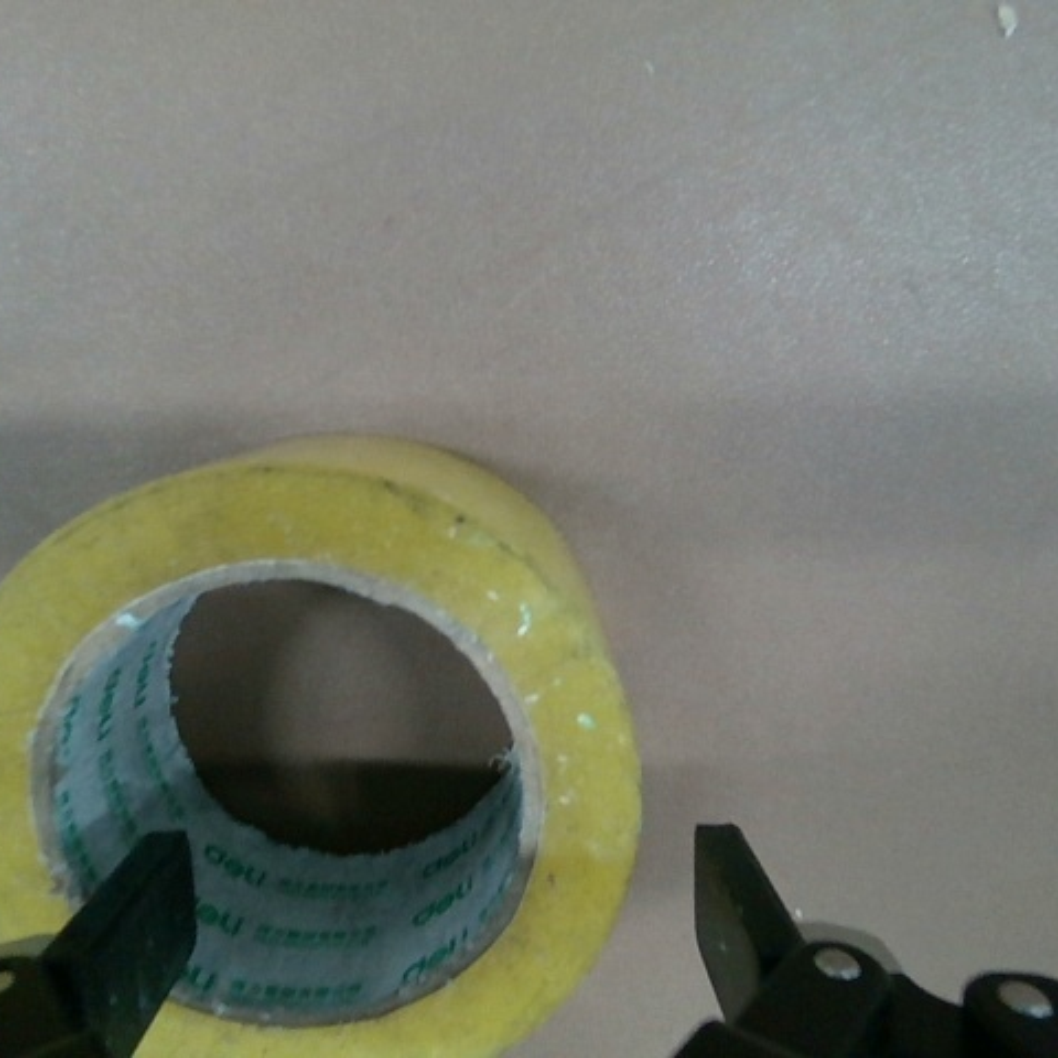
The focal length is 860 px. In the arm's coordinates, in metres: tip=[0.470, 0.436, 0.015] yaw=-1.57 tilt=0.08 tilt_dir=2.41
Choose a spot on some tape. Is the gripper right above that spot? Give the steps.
Tape: pixel (439, 946)
Going straight down, the gripper lands at: (445, 842)
Offset right in the picture ≈ 0.001 m
Offset up in the picture ≈ -0.005 m
Picture right, in the arm's axes = (cos(yaw), sin(yaw)) = (cos(-1.57), sin(-1.57)) = (0.001, -1.000)
Picture up, in the arm's axes = (-sin(yaw), cos(yaw)) = (1.000, 0.001)
Move = offset right × picture right + offset up × picture up = 0.001 × (0.001, -1.000) + (-0.005) × (1.000, 0.001) = (-0.005, -0.001) m
New position = tip + move = (0.470, 0.436) + (-0.005, -0.001) = (0.465, 0.435) m
Distance to move = √((-0.005)² + (-0.001)²) = 0.005 m
Lined up (within 0.02 m)? 0.005 < 0.02, so yes
